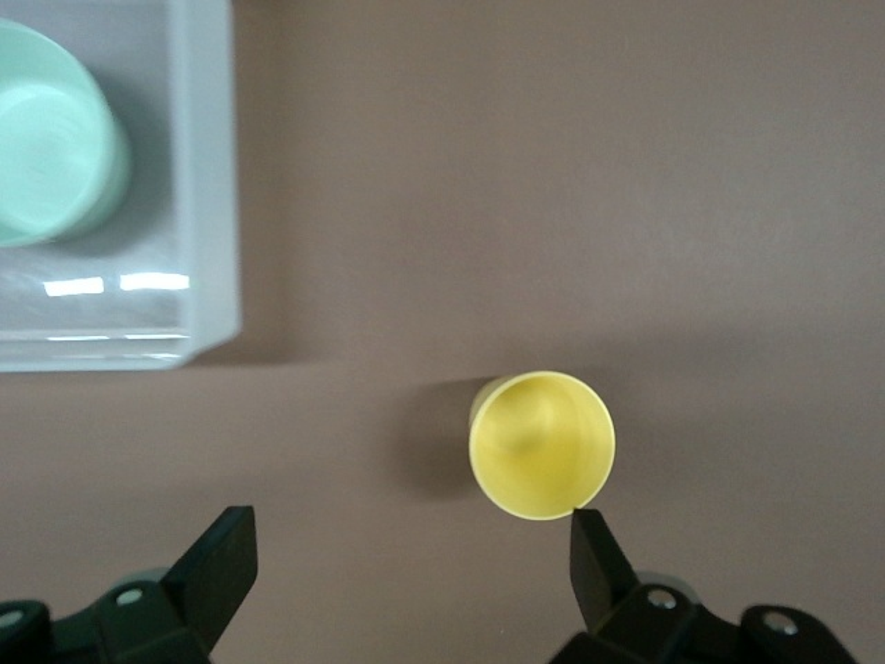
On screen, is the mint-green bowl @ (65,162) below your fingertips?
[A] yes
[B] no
B
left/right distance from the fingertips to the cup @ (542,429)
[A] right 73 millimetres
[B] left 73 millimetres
A
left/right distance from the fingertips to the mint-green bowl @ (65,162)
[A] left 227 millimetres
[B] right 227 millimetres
A
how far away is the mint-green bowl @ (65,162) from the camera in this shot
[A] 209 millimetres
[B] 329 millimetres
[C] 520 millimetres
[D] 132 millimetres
B
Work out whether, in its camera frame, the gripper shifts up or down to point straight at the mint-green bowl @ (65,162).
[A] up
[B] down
A
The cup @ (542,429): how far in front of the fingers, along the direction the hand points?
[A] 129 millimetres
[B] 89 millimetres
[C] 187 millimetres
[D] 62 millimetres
C
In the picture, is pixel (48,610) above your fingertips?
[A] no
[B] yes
A
